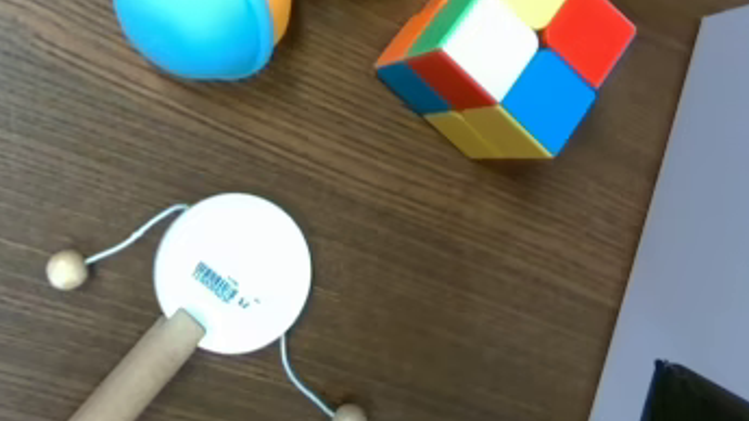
In an unmirrored copy of the camera image, which side of the white disc rattle would the colour cube located at x=498, y=61 appear on: left or right?
right
To carry the colour cube located at x=498, y=61 over to the white disc rattle, should the arm head toward the right side of the frame?
no
